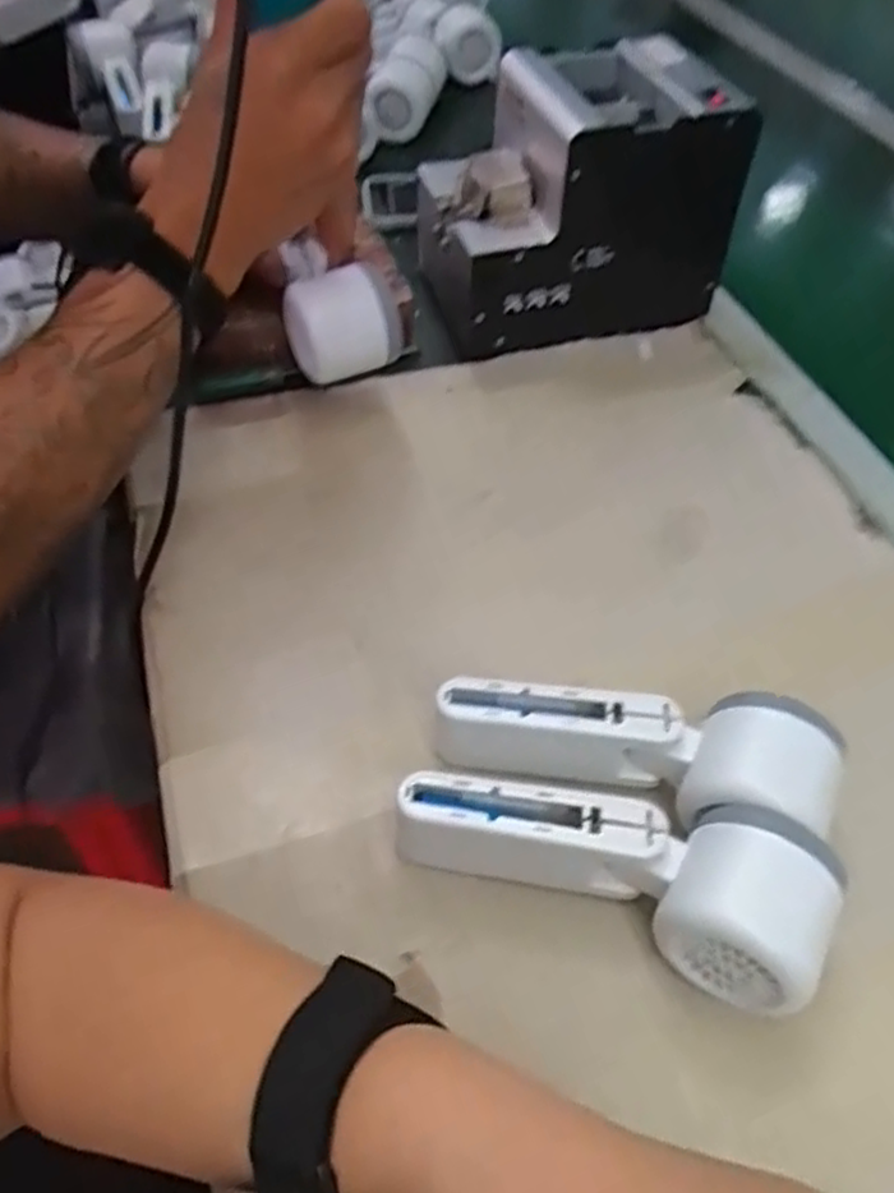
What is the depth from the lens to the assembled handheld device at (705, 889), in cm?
34.0
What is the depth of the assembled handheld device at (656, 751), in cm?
36.9
